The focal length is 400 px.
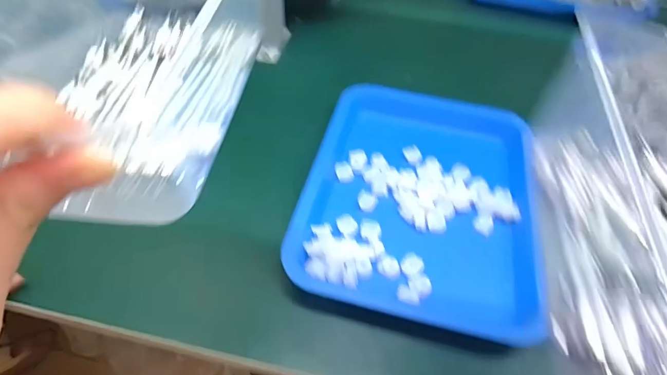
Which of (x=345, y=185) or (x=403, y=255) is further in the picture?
(x=345, y=185)

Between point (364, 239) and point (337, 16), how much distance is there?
0.444m

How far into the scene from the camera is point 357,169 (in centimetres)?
43.1

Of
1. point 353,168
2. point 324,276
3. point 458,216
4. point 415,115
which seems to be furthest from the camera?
point 415,115

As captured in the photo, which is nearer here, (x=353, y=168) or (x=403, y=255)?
(x=403, y=255)

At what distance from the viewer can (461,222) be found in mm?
383

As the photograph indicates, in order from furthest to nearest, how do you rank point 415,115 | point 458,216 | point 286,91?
point 286,91 → point 415,115 → point 458,216

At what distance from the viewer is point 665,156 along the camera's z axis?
423 mm

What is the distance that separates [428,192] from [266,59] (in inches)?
12.58

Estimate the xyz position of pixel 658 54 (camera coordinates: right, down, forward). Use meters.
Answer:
(0.422, -0.173, 0.515)

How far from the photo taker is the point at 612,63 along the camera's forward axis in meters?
0.536

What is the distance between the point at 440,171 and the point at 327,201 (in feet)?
0.425

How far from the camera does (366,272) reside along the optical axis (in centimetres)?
35.0

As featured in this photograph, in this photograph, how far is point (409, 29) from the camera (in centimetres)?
64.5

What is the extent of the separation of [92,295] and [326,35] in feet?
1.638

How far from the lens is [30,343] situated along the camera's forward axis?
2.986 feet

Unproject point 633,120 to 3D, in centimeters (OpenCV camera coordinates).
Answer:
(35.0, -7.8, 46.4)

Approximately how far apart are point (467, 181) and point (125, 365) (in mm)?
799

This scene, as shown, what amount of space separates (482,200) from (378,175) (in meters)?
0.108

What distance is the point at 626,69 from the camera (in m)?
0.516

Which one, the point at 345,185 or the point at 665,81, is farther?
the point at 665,81

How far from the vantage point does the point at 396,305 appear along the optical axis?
1.091ft

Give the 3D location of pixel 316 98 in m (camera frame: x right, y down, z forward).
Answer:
(-0.027, -0.138, 0.613)
